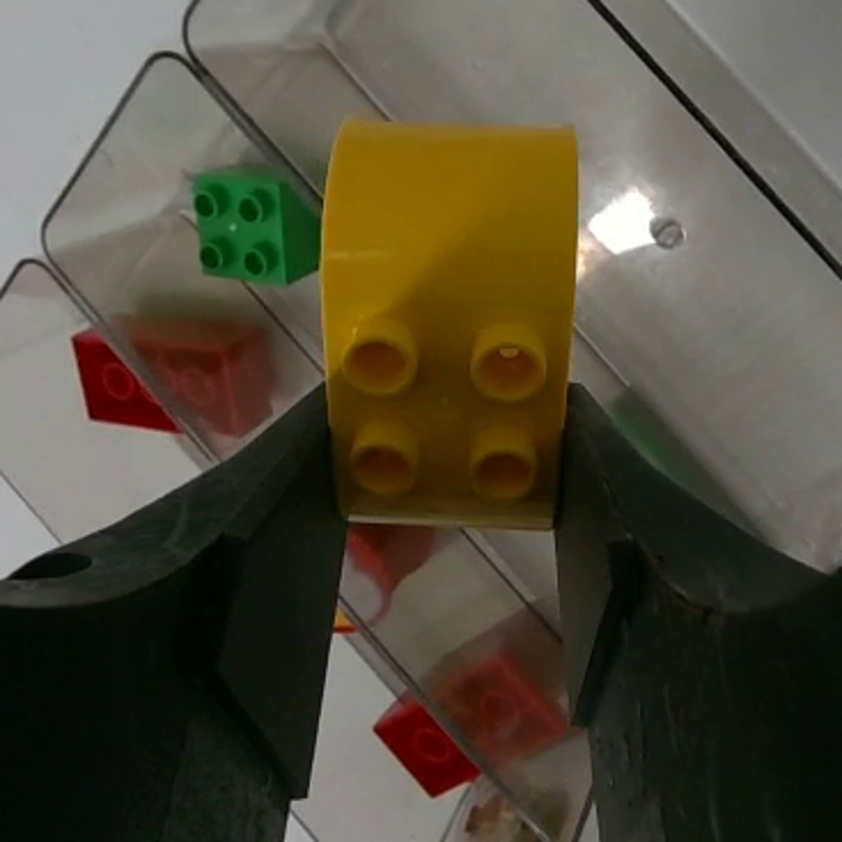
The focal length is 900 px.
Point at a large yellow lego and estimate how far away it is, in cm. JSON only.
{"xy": [448, 267], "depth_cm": 11.4}
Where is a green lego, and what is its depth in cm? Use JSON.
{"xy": [260, 232], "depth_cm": 26.5}
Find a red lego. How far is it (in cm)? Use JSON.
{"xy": [427, 753], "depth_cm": 29.6}
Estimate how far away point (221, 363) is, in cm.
27.9
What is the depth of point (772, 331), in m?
0.236
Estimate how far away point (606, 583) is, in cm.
7.6
